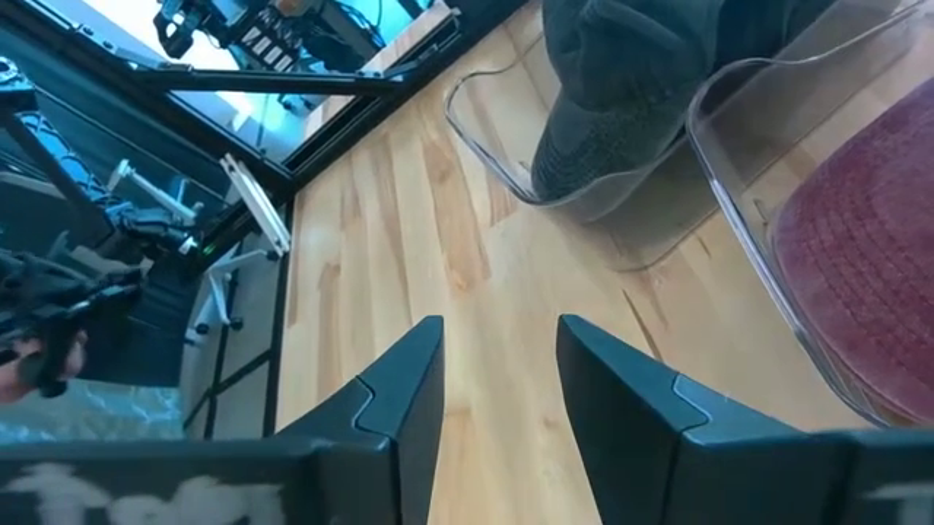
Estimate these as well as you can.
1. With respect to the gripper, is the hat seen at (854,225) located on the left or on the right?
Right.
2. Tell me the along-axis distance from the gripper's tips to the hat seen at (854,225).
0.091 metres.
